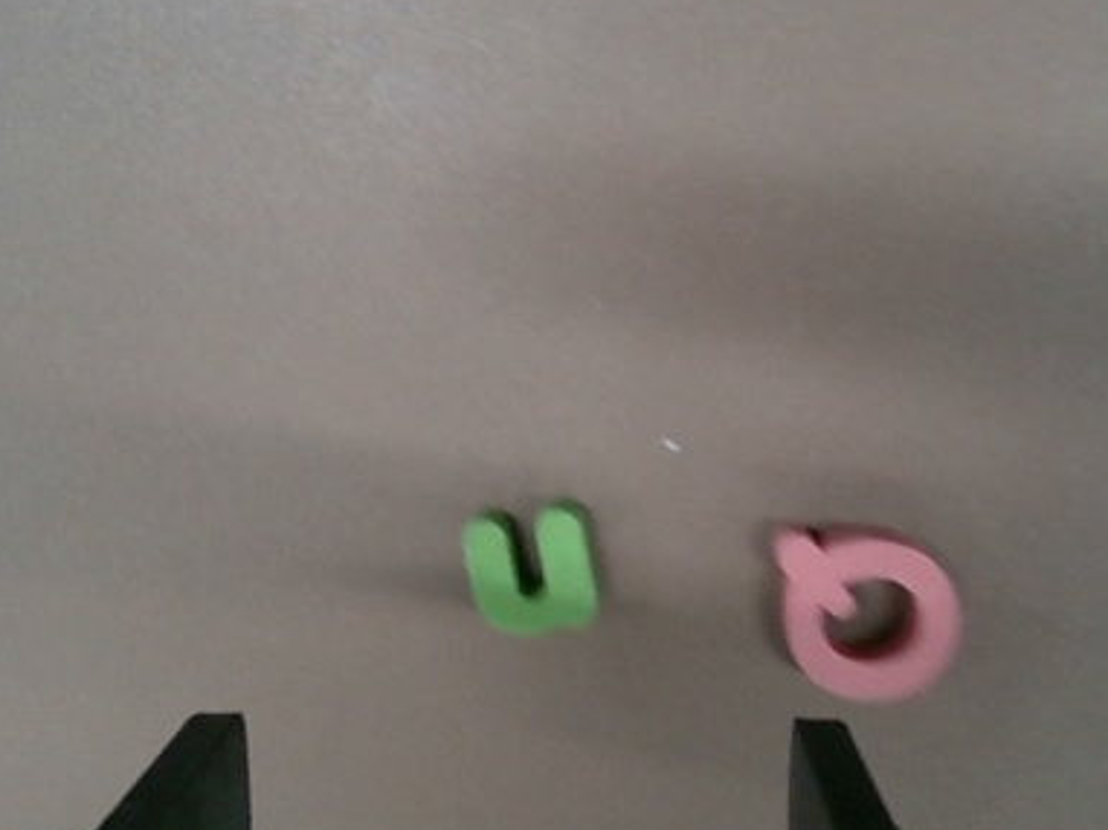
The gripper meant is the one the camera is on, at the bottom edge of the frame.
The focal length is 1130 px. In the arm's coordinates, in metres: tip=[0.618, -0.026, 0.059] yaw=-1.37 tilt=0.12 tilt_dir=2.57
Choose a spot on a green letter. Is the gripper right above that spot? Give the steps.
Green letter: pixel (532, 607)
Spot straight below the gripper: (557, 640)
Offset right in the picture ≈ -0.005 m
Offset up in the picture ≈ 0.007 m
Picture right, in the arm's axes = (cos(yaw), sin(yaw)) = (cos(-1.37), sin(-1.37)) = (0.199, -0.980)
Picture up, in the arm's axes = (-sin(yaw), cos(yaw)) = (0.980, 0.199)
Move = offset right × picture right + offset up × picture up = -0.005 × (0.199, -0.980) + 0.007 × (0.980, 0.199) = (0.006, 0.006) m
Goal = tip + move = (0.618, -0.026) + (0.006, 0.006) = (0.624, -0.020) m
Distance to move = √(0.006² + 0.006²) = 0.008 m
Lined up (within 0.02 m)? 0.008 < 0.02, so yes
